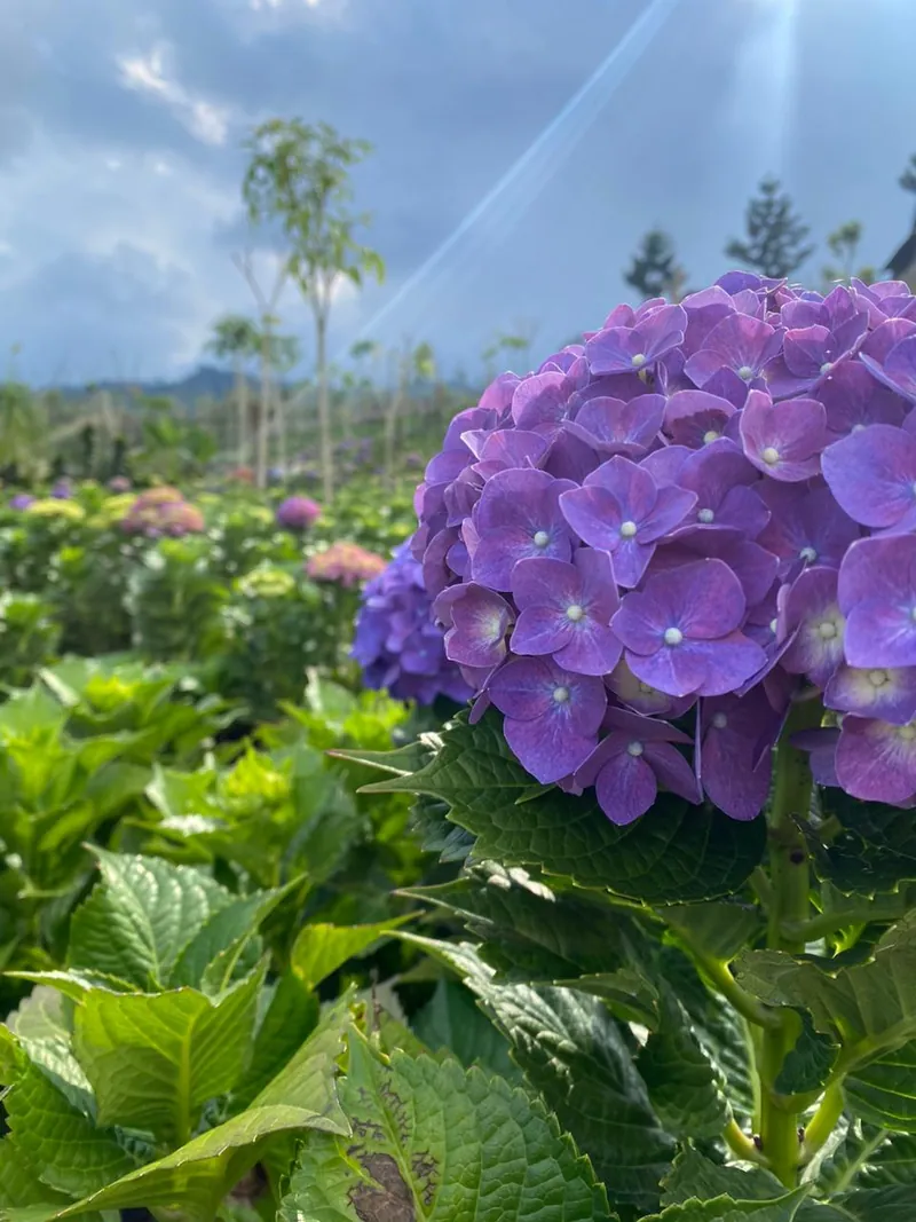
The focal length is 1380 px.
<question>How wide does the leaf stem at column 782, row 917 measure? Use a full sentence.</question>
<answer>Width-wise, the leaf stem at column 782, row 917 comes in at 0.5 in.</answer>
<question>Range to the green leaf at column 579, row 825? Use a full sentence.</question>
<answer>Seen from the camera, the green leaf at column 579, row 825 lies at a depth of 17.5 in.</answer>
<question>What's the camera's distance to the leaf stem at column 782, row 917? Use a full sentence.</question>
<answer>Seen from the camera, the leaf stem at column 782, row 917 lies at a depth of 18.5 in.</answer>
